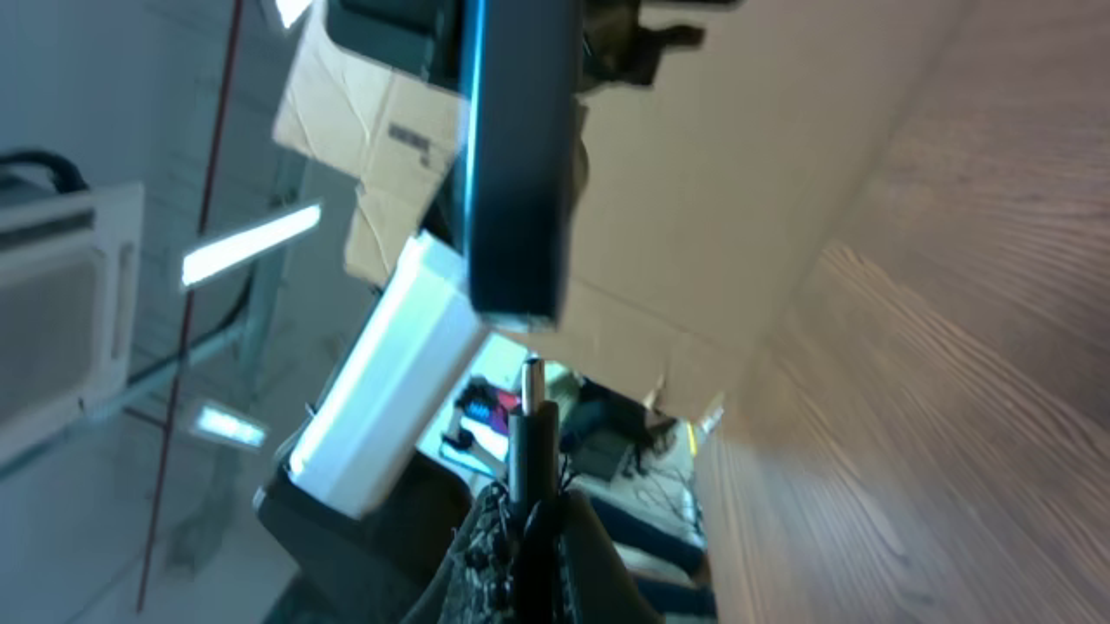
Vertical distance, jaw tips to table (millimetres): 332
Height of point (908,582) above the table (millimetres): 0
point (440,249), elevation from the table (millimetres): 399
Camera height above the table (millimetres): 350
